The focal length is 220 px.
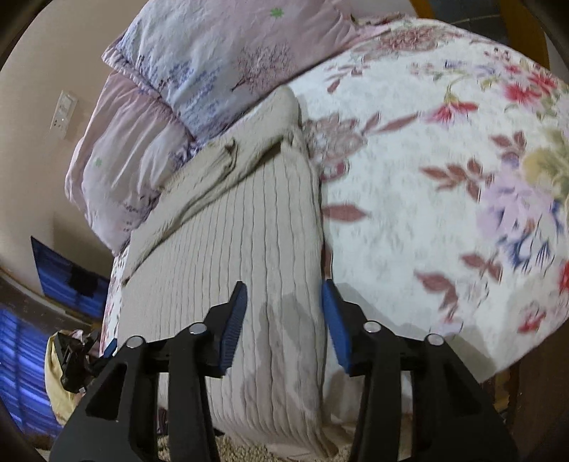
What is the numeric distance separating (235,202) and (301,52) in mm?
300

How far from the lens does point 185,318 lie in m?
0.185

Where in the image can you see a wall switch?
(64,110)

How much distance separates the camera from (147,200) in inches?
19.12

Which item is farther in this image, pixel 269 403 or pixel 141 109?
pixel 141 109

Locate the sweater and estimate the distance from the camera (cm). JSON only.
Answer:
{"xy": [242, 249], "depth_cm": 17.7}

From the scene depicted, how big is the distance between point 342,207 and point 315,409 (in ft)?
0.419

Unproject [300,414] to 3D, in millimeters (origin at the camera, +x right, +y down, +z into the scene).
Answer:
(9, 99, 89)

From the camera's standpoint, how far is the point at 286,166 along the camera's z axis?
0.190 meters

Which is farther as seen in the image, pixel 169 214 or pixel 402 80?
pixel 169 214

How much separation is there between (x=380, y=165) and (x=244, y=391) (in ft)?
0.588

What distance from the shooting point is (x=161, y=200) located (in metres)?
0.450

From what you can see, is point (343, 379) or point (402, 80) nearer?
point (343, 379)

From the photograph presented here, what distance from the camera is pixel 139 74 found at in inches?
12.49

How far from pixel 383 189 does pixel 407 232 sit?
0.034m

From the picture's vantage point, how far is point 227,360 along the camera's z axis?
0.234 feet

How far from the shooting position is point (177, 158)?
42.4 centimetres

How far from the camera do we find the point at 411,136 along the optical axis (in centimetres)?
13.3

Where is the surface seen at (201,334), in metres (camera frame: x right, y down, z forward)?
(-0.031, 0.039, 0.073)
